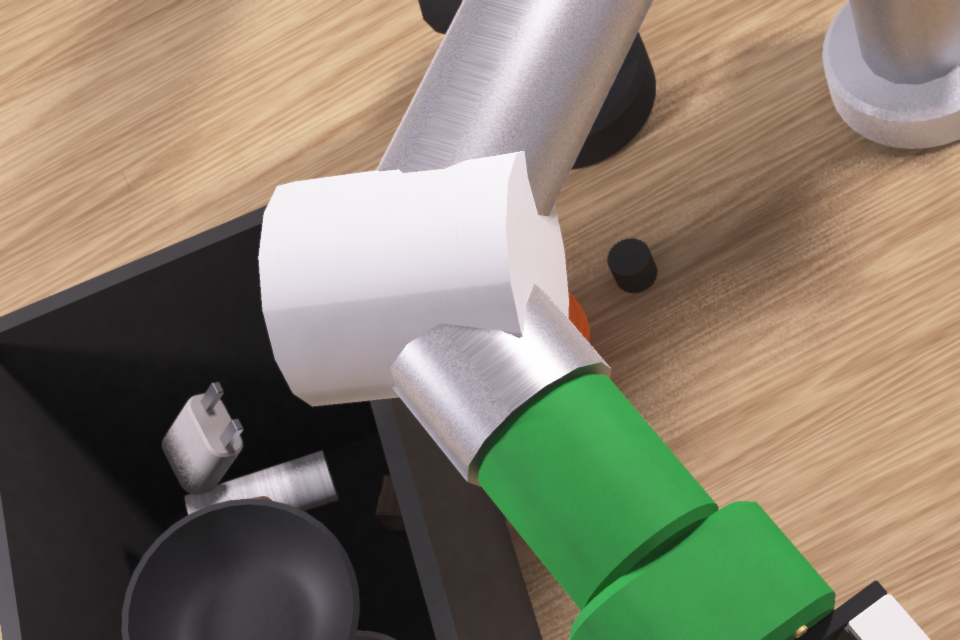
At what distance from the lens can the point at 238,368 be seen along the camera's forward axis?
1.051 m

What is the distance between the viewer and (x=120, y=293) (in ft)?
3.193

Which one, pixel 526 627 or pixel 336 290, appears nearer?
pixel 336 290

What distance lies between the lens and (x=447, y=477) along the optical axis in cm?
95.5

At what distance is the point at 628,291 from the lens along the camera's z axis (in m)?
1.136

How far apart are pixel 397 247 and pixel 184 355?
0.391 metres

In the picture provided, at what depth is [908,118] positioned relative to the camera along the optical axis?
110.1 cm

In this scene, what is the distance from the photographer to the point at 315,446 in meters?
1.133

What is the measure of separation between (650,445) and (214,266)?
1.253 ft

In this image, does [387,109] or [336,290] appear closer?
[336,290]

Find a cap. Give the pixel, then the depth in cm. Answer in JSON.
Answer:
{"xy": [632, 265], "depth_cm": 112.2}

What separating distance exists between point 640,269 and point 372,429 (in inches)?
7.03

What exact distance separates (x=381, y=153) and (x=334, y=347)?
581 mm

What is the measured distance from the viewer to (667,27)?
1225mm

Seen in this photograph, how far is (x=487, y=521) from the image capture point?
1.024 metres

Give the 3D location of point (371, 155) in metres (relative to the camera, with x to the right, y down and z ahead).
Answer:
(-0.068, -0.104, 1.245)

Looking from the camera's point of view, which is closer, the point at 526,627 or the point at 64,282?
the point at 526,627

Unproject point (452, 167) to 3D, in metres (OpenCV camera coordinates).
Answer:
(-0.009, -0.052, 0.678)
